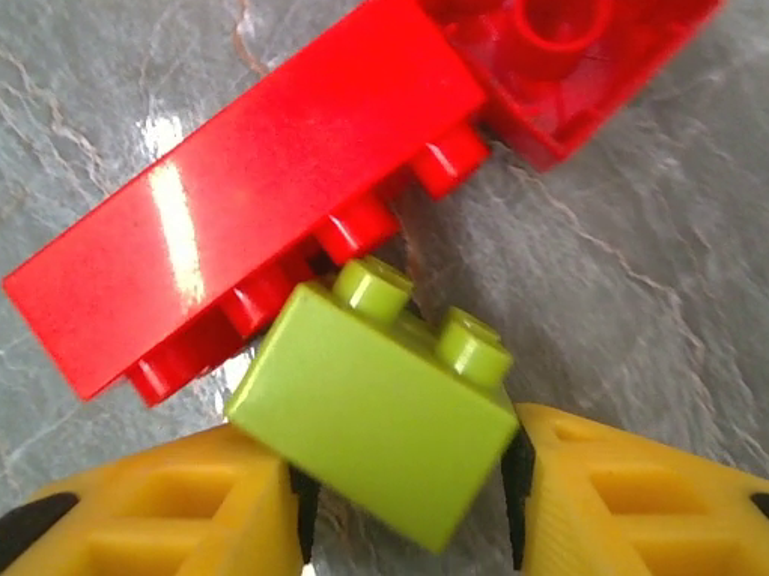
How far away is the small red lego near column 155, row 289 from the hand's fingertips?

46 millimeters

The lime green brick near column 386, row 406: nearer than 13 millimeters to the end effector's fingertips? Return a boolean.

false

